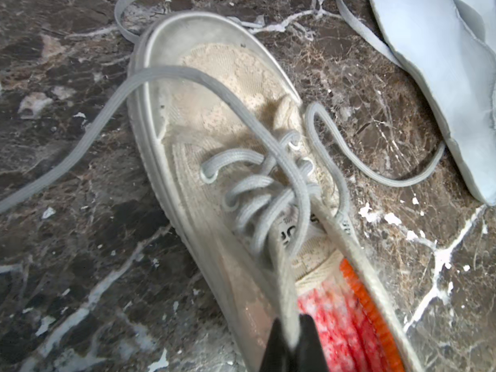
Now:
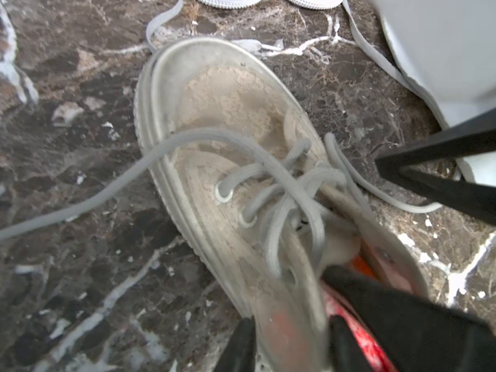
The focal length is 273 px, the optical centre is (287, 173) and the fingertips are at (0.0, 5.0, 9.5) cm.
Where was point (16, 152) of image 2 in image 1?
out of view
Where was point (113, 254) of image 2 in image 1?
[95, 249]
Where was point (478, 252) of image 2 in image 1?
[463, 227]
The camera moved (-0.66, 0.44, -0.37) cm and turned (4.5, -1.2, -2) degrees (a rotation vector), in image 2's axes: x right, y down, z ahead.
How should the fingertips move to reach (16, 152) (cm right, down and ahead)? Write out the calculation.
Match in image 1: out of view, so can't triangulate
Depth by eye ≈ 14.9 cm
Right of the camera = (x - centre x) * depth / focal length = (16 - 287) * 14.9 / 273 = -14.8 cm
Down from the camera = (y - centre y) * depth / focal length = (152 - 173) * 14.9 / 273 = -1.1 cm
From the fingertips = (right, down, depth) - fingertips = (-14.8, -1.1, 14.9) - (0.0, 5.0, 9.5) = (-14.8, -6.1, 5.4) cm
Between the fingers? no
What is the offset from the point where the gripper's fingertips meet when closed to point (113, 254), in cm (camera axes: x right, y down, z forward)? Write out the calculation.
Match in image 1: (95, 249)
Lens distortion: small
With the camera's turn undone = (95, 249) rotated by (-4.5, 1.2, 2) degrees = (96, 265)
Disparity in x = 96 - 113 = -17 px
Pixels from centre = 96 - 287 = -191 px
Depth = (focal length * move right - pixels from centre * move ahead) / disparity = (273 * (-0.66) - (-191) * (-0.37)) / (-17) = (-180.18 - 70.67) / (-17) = -250.85 / (-17) = 14.8 cm
Right of the camera ≈ -9.4 cm
Down from the camera ≈ 4.1 cm
From the fingertips = (right, down, depth) - fingertips = (-9.4, 4.1, 14.8) - (0.0, 5.0, 9.5) = (-9.4, -0.9, 5.3) cm
Between the fingers? no
